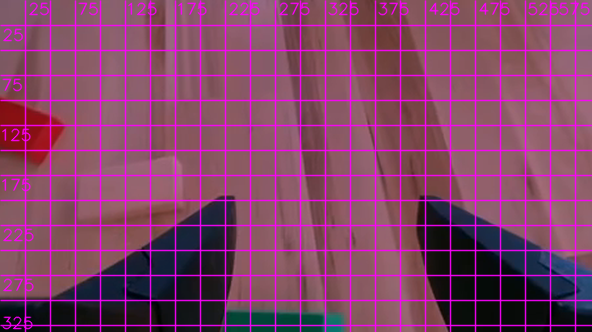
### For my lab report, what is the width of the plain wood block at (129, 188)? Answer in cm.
3.3 cm

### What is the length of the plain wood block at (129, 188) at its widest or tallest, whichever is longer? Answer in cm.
6.4 cm

